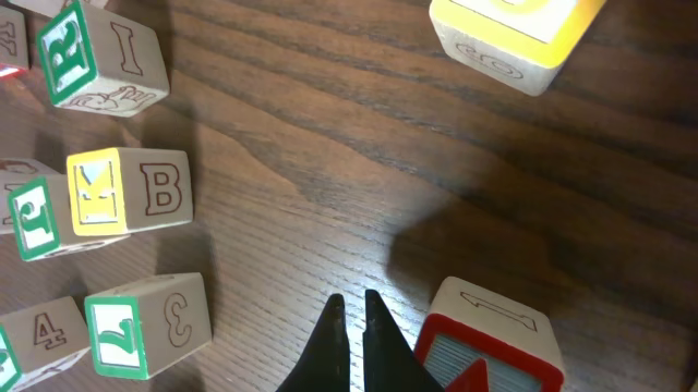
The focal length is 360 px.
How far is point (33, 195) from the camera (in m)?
0.140
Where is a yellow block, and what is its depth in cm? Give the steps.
Pixel: (95, 181)
Opposite edges: (92, 152), (100, 234)
Size in pixels = sqrt((100 - 92)^2 + (234 - 152)^2) = 82 px
Real size: about 2.9 cm
Distance = focal length * real size / size in pixels = 360 * 2.9 / 82 = 12.7 cm
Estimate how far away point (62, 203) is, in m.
0.140
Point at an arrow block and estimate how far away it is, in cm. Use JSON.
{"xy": [481, 327], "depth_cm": 7.9}
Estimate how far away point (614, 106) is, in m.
0.088
